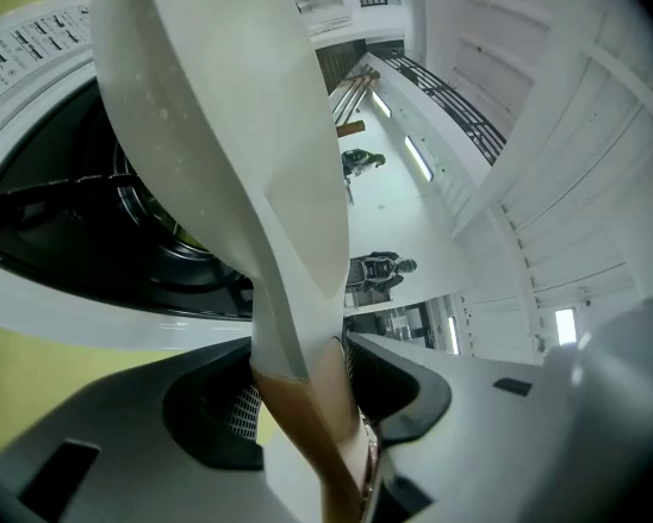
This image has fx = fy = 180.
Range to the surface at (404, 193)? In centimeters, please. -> ~331.8 cm
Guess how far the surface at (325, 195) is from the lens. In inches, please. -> ~7.6 in
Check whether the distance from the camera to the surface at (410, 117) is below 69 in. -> no
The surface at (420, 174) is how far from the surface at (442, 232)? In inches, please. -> ~51.3 in
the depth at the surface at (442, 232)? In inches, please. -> ~119.7 in
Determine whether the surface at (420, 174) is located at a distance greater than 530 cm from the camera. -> no
